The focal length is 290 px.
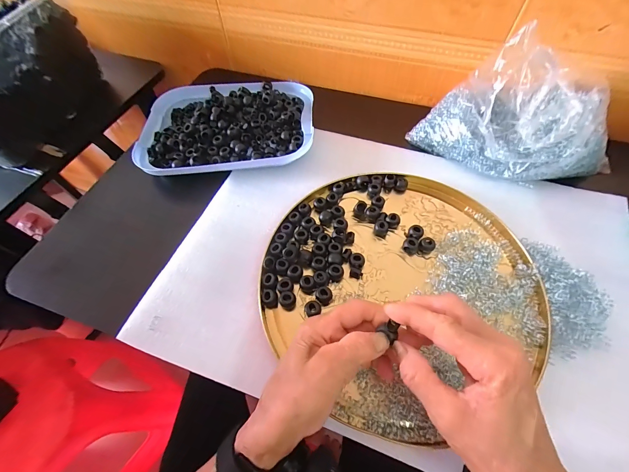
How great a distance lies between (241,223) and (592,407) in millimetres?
393

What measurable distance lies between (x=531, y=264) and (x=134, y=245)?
54.9 cm

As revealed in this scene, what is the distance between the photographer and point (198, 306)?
0.306 meters

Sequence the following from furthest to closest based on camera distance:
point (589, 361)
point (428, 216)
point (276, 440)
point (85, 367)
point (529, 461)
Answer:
point (85, 367) > point (428, 216) > point (589, 361) > point (276, 440) > point (529, 461)

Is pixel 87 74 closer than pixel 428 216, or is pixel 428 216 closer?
pixel 428 216

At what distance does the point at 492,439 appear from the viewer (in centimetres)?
16.7

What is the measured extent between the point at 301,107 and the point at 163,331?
1.151 feet

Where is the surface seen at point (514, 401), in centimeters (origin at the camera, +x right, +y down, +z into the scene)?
(11.8, 9.7, 16.8)

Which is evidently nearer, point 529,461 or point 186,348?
point 529,461

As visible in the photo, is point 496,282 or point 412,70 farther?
point 412,70

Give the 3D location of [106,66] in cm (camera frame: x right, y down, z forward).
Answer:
(-36.5, -29.8, 50.3)

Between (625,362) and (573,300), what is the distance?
0.204 ft

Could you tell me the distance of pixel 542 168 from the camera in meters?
0.355

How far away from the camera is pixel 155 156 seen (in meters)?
0.398

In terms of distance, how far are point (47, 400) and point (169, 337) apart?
0.388 meters

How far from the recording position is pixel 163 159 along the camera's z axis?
0.399 metres

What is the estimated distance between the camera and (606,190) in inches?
15.40

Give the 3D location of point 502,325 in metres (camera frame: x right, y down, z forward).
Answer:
(0.191, 0.091, 0.291)

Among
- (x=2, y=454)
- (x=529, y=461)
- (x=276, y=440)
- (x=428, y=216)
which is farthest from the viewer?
(x=2, y=454)

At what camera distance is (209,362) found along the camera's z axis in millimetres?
280

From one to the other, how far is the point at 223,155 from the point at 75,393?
49.2cm

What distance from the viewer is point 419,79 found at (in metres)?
0.454

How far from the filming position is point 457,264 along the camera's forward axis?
1.054 feet
